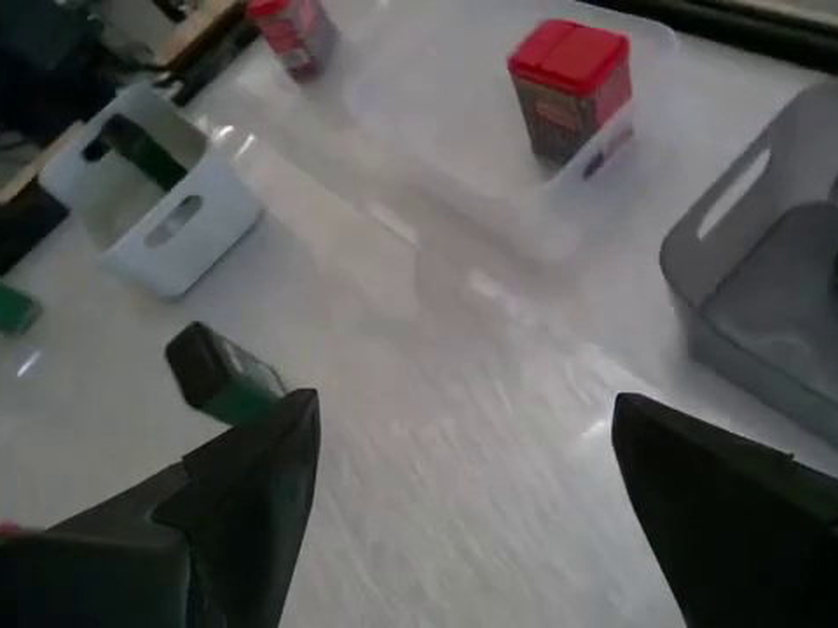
Given a maximum jaw aperture of 30 mm, is the red-lidded spice tin at (570,61) too wide to be grasped between the jaws?
(A) Yes
(B) No
(A) Yes
State which way the red-lidded spice tin at (570,61) must move sideways for it to be horizontally centred in the photo.
(A) right
(B) left
(B) left
